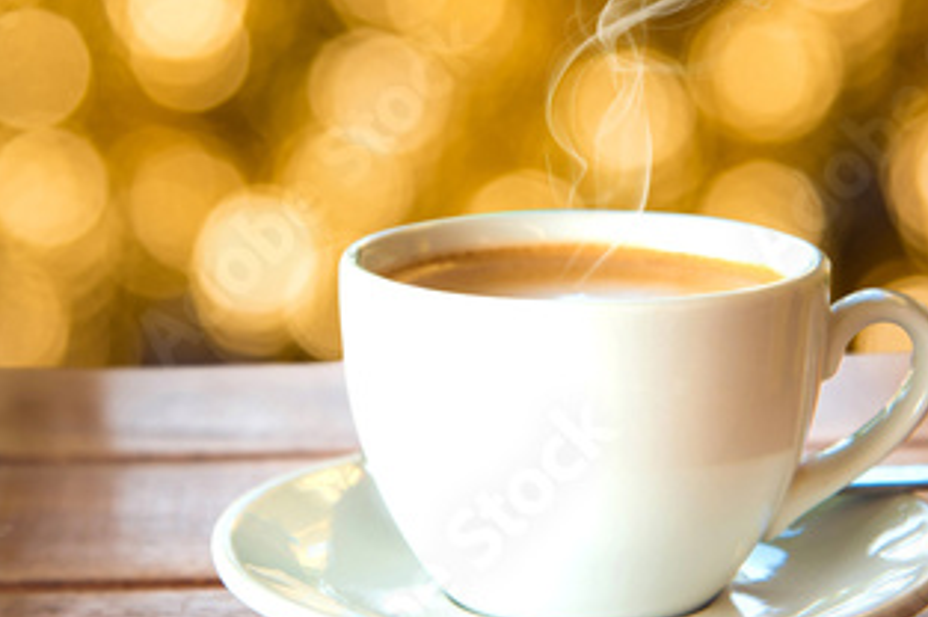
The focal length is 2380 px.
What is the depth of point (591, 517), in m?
0.429
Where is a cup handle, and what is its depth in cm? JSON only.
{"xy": [887, 419], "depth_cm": 46.3}
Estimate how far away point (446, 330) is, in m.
0.429
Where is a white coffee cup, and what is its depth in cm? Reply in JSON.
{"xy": [606, 413], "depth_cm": 42.3}
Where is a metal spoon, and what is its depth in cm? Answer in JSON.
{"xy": [914, 476], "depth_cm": 48.8}
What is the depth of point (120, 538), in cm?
50.9
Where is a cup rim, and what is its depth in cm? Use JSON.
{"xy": [529, 220], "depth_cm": 50.1}
